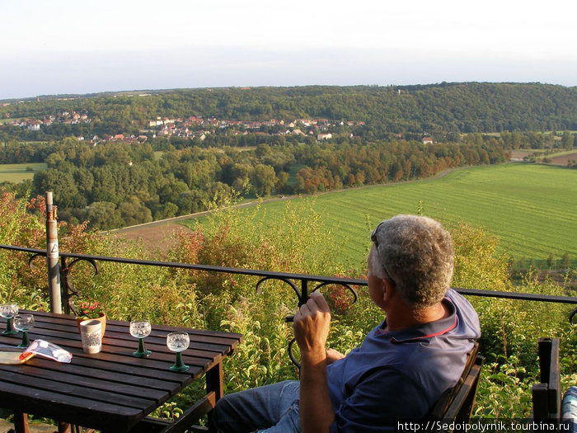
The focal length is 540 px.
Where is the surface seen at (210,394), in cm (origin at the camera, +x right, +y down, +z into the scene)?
(-31, 72, 218)

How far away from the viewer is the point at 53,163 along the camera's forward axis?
120 ft

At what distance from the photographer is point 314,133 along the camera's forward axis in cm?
5881

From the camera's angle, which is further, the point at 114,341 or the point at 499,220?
the point at 499,220

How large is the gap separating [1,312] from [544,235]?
34.5 m

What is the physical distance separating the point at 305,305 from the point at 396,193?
39.2 meters

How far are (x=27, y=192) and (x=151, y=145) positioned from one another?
3860 cm

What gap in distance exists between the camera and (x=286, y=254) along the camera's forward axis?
14.3 meters

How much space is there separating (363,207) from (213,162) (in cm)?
1066

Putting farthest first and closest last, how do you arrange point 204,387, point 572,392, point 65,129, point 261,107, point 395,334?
point 261,107 > point 65,129 > point 204,387 > point 572,392 > point 395,334

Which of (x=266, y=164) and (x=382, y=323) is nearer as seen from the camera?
(x=382, y=323)

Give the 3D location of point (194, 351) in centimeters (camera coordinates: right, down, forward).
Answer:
(-37, 53, 212)

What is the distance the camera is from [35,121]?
1997 inches

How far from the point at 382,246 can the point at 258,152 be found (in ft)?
150

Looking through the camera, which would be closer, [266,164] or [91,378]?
[91,378]

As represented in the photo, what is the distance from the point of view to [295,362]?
102 inches

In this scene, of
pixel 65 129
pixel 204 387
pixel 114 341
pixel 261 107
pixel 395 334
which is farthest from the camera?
pixel 261 107

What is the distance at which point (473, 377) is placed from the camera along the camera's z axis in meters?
1.45

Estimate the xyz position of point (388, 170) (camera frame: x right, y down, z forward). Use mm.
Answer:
(8095, -3731, 43781)

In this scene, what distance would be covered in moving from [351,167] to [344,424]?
138 ft

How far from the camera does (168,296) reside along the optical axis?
24.1 ft

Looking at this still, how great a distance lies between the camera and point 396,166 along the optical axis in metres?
43.9

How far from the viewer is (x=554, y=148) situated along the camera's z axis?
5256 centimetres
